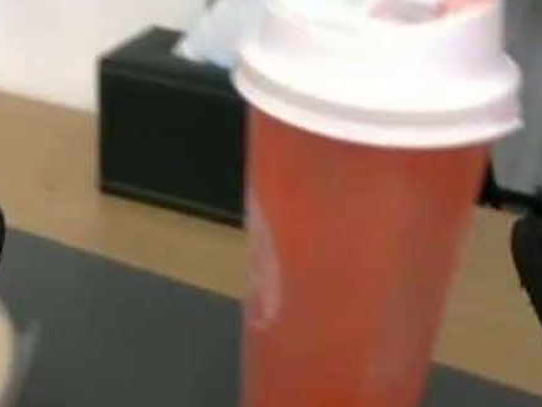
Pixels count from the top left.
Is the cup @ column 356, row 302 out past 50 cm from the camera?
Nope
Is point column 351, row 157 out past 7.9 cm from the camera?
Yep
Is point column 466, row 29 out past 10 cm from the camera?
Yep
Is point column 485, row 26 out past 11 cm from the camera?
Yep
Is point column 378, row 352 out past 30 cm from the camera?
Nope
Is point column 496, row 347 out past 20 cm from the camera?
Yep
